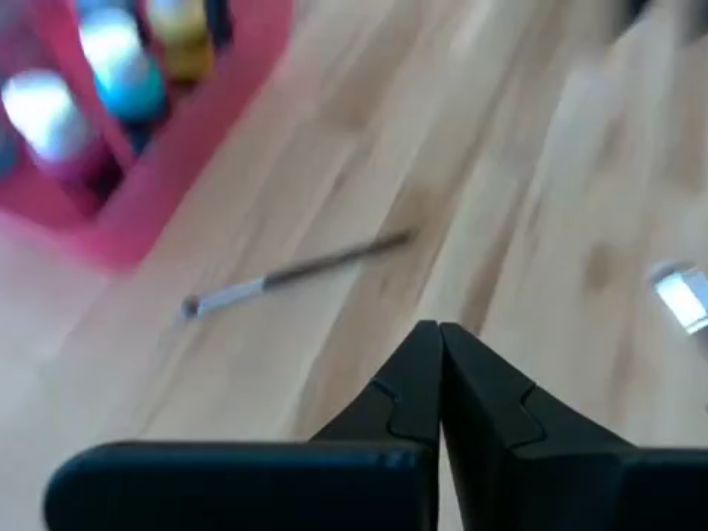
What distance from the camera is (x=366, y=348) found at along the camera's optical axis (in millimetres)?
293

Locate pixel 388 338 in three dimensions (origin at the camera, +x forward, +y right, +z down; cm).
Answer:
(29.6, 2.2, 4.5)

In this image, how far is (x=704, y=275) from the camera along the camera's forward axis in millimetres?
328

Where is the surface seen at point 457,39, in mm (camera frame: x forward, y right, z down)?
(413, 92, -199)

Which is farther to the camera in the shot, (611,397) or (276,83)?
(276,83)

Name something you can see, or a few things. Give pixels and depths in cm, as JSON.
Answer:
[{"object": "pink tray", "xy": [126, 207], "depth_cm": 26.6}]

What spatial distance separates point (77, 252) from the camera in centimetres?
27.3

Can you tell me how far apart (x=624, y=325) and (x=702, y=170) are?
0.559 feet

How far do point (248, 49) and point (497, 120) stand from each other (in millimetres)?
195

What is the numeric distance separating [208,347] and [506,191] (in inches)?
9.13

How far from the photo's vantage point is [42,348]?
0.928 feet

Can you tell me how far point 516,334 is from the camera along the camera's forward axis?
0.302m

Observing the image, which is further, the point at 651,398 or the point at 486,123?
the point at 486,123

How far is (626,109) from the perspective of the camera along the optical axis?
15.43 inches

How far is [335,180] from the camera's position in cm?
34.3

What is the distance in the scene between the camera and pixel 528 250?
32.8cm

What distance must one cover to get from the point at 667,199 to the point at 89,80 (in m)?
0.447

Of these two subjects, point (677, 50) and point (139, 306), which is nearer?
point (139, 306)
